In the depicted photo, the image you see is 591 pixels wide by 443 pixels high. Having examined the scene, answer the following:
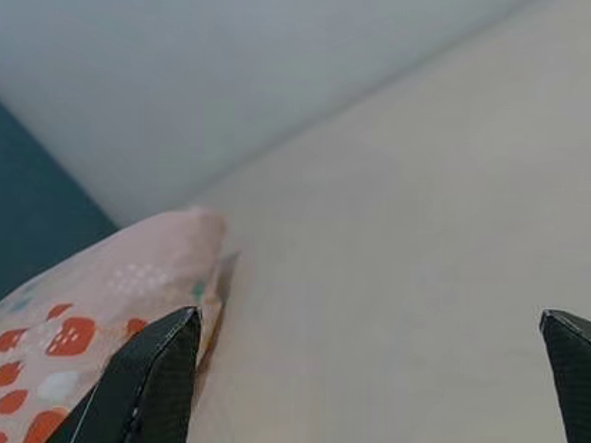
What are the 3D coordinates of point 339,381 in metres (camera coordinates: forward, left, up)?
(0.373, -0.029, -0.105)

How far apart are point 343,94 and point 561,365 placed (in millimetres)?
854

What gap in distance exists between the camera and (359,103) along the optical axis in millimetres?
877

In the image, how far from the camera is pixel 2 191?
0.891m

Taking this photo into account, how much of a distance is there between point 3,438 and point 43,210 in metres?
0.629

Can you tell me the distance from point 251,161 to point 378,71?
252 mm

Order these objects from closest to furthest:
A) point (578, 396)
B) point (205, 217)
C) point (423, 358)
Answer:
point (578, 396), point (423, 358), point (205, 217)

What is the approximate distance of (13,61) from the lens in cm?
98.4

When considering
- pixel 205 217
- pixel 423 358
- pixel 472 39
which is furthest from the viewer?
pixel 472 39

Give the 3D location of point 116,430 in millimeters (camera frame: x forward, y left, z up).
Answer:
(75, 23, -27)

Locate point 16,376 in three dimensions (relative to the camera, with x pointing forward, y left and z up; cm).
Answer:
(40.4, 19.3, -10.8)

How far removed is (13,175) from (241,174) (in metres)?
0.350

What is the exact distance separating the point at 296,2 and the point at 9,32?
1.532ft

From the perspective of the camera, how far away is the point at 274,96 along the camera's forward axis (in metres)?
0.943

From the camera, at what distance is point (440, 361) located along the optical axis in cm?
33.0

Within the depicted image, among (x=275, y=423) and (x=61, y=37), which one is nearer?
(x=275, y=423)

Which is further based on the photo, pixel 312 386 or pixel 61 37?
pixel 61 37

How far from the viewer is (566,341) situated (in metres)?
0.102

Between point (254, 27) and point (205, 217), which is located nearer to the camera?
point (205, 217)

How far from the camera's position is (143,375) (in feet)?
0.276

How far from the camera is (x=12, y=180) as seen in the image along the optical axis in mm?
918

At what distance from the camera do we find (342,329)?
425 millimetres

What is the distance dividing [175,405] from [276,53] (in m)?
0.871
